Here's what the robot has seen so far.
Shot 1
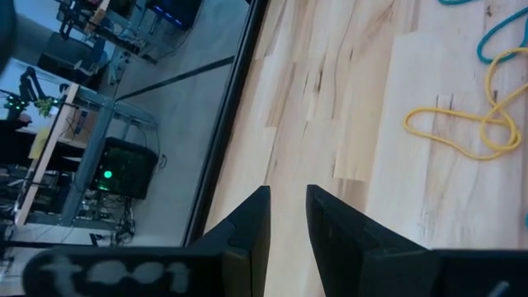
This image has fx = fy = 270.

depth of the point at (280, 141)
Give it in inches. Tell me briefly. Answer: 13.1 inches, roughly.
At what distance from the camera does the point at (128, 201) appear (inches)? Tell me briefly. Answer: Depth: 104.9 inches.
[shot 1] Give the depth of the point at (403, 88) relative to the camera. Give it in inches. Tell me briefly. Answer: Its depth is about 9.5 inches.
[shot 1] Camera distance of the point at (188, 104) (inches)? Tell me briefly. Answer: About 97.3 inches.
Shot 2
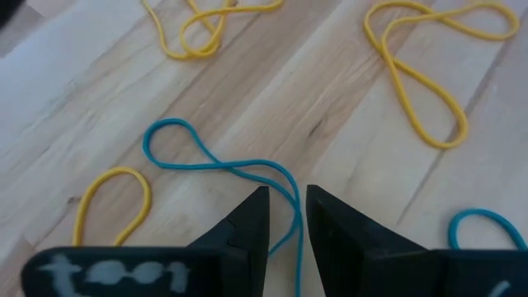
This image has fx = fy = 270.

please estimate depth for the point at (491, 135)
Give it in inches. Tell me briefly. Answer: About 5.1 inches.
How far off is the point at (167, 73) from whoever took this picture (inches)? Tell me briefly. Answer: Close to 5.7 inches.
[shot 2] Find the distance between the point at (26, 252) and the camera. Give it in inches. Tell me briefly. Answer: Roughly 4.5 inches from the viewpoint.
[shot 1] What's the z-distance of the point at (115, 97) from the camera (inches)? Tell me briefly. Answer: Somewhere near 174.6 inches.
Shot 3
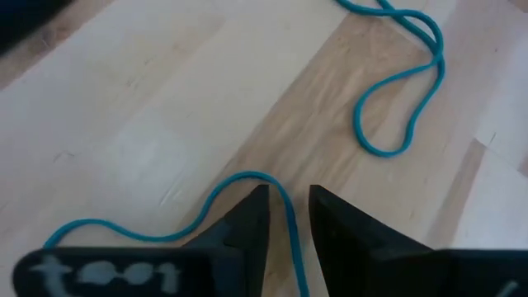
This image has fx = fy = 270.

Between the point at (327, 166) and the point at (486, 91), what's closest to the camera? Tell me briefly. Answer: The point at (327, 166), it seems.
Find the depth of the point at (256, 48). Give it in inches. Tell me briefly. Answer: It's roughly 4.9 inches from the lens.
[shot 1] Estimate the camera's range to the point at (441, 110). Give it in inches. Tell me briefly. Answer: 8.4 inches or so.
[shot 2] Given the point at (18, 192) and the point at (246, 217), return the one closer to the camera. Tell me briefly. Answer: the point at (246, 217)
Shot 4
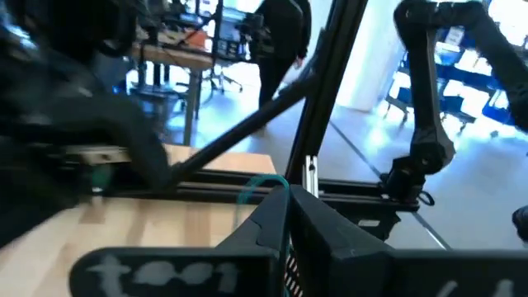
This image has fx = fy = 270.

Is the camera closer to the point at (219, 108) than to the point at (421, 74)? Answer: no
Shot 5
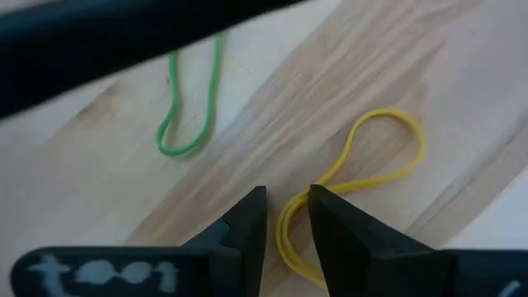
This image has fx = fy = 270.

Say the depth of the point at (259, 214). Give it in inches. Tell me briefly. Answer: I'd estimate 3.1 inches.
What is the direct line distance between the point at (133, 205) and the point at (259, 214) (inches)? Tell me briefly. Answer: About 2.4 inches apart.
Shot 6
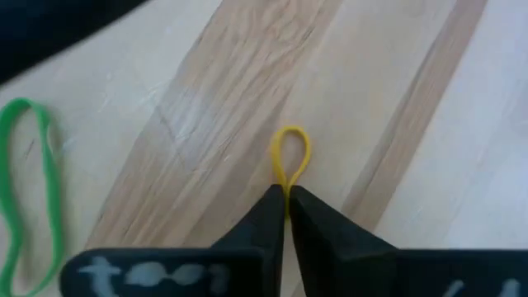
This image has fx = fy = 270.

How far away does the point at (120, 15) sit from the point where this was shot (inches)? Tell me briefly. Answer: Somewhere near 4.2 inches.
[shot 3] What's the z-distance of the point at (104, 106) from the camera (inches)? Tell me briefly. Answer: It's 4.2 inches away.
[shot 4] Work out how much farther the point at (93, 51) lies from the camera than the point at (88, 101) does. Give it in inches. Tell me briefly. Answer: About 2.3 inches further away.
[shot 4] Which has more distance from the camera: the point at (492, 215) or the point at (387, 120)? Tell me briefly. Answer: The point at (387, 120) is the more distant one.
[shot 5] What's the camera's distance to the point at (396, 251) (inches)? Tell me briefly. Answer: The camera is 2.3 inches from the point at (396, 251).
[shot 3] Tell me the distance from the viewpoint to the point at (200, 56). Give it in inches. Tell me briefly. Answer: 4.6 inches from the camera.
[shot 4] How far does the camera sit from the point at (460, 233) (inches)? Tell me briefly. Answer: It's roughly 76.7 inches from the lens.
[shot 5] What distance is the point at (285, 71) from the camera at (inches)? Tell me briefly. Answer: Estimated at 4.6 inches.
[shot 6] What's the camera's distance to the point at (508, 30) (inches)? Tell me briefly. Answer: The camera is 4.5 inches from the point at (508, 30).
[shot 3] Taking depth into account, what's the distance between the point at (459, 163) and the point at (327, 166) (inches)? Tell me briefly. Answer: Roughly 2.7 inches.
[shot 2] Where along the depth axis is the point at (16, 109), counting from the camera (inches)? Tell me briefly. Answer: 5.5 inches.
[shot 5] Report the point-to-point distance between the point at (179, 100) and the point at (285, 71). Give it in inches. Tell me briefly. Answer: My estimate is 1.9 inches.
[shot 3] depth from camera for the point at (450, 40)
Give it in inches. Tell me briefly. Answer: Around 5.8 inches.
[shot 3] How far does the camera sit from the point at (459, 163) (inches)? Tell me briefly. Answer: Depth: 5.1 inches.
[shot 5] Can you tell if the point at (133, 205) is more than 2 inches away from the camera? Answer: yes
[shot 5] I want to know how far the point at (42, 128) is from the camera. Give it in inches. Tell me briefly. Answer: Close to 4.6 inches.
